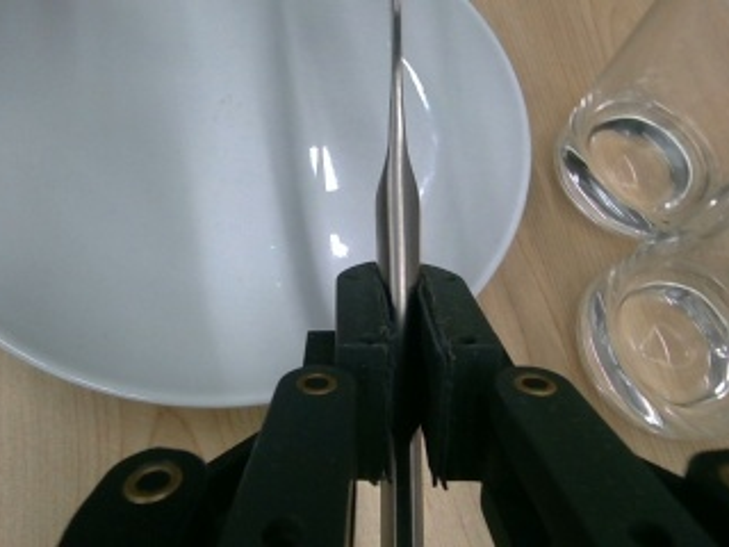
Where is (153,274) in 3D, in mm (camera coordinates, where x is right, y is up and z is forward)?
(-64, 0, 149)

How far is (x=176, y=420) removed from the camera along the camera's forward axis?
0.465 feet

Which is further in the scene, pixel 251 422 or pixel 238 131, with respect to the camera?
pixel 238 131

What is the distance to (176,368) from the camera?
128mm

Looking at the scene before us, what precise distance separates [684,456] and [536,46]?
177 mm

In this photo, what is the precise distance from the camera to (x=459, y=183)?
0.564 ft

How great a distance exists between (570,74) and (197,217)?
0.18 meters

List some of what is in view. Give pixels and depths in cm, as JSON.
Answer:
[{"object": "slim silver table knife", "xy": [397, 194], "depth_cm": 10.0}]

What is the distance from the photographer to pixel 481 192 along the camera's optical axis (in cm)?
16.7

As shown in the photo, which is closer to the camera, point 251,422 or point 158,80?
point 251,422

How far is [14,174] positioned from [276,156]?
0.08 meters

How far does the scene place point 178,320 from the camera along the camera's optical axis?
5.57 inches

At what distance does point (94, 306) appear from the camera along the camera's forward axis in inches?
5.36

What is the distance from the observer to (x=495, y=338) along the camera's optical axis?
7.7cm

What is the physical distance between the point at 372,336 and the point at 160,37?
0.540ft

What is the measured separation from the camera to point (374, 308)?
0.09 metres

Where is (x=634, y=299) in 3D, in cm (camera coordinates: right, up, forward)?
(9.4, -0.9, 17.3)

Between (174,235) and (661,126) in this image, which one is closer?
(174,235)
